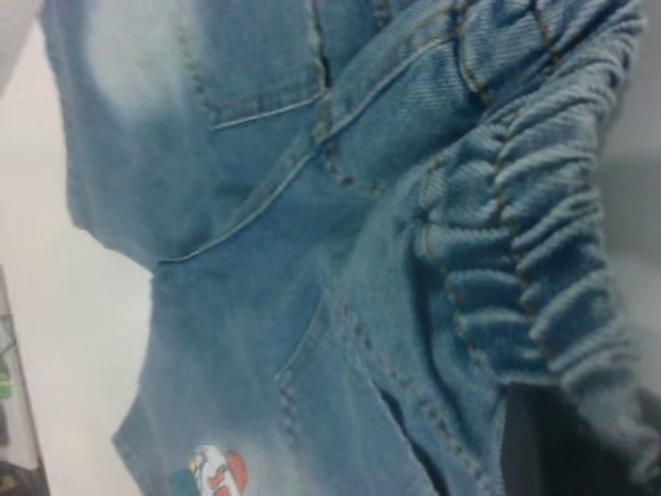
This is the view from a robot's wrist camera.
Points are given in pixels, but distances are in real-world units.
The Euclidean distance from the spot at (648, 229) to the spot at (94, 306) measures 19.9 inches.
The camera sees the spot at (94, 306) at a depth of 22.8 inches.
Along the camera's viewing axis, the spot at (131, 93) is 15.7 inches out.
Depth-wise, the spot at (154, 262) exceeds the spot at (649, 146) by 10.3 inches.
The spot at (152, 380) sits 18.5 inches from the camera.
The distance from the camera to the spot at (137, 59) minus the distance to the spot at (648, 229) comes out to 8.4 inches.
